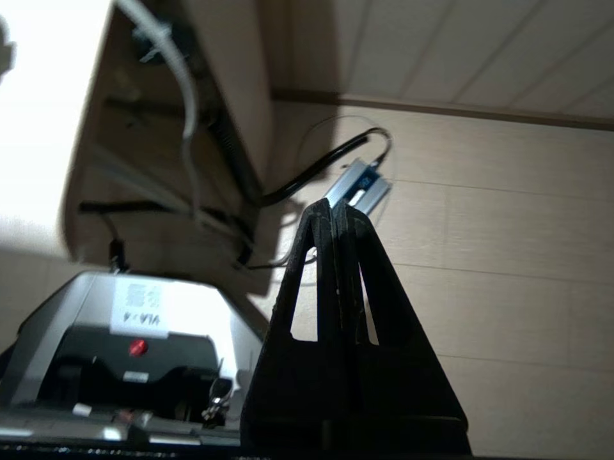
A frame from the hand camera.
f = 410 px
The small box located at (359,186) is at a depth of 987 mm.
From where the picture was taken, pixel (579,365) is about 964 mm away.
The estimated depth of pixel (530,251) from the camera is 1001 mm.
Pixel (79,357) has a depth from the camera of 727 mm.
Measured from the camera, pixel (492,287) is 990 mm away.
